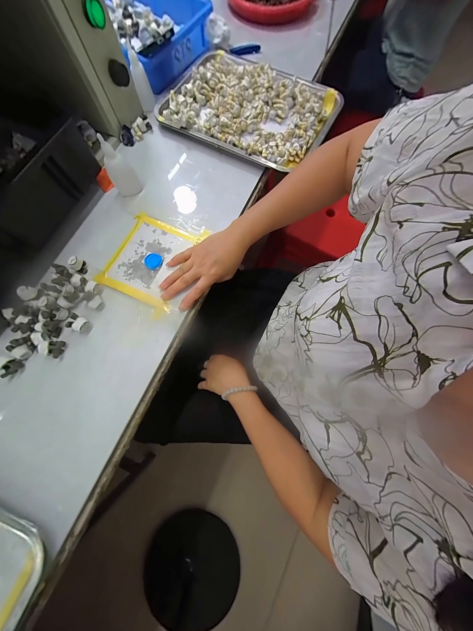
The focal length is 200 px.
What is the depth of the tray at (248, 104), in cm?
43.0
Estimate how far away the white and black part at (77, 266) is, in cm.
33.4
